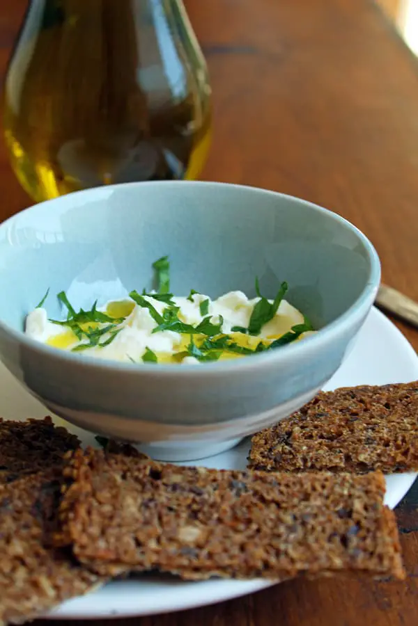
(1) Compute the depth of the seeded cracker located at 226,521 in camera coordinates. Give it in cm. Just the number.
Solution: 31.3
(2) Length of the white soft cheese (longest side)? Give it in cm. Just the number.
Solution: 9.6
(3) I'd like the distance from the camera to the bowl foot. Give it in cm. Just the number.
Solution: 34.9
(4) Need depth of the white soft cheese from the camera. Give it in cm. Just the number.
Solution: 37.2
(5) Distance from the seeded cracker located at 226,521 to the white soft cheese located at 164,339? Give it in cm. Just the number.
Solution: 8.0
(6) Along its longest axis, how long is the seeded cracker located at 226,521? Give it in cm. Just the number.
Solution: 9.6
